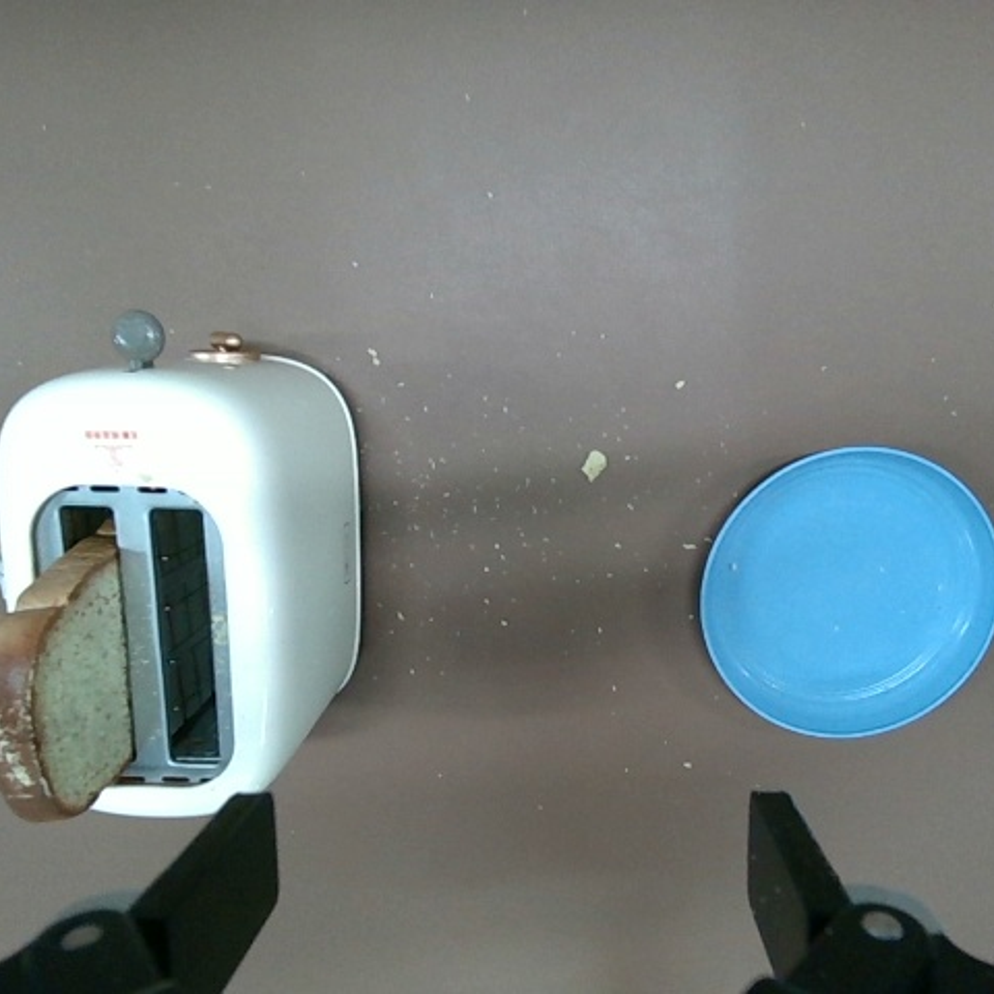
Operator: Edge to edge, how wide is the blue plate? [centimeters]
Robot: Around 19.9 centimetres
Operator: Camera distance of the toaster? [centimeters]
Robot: Around 40.0 centimetres
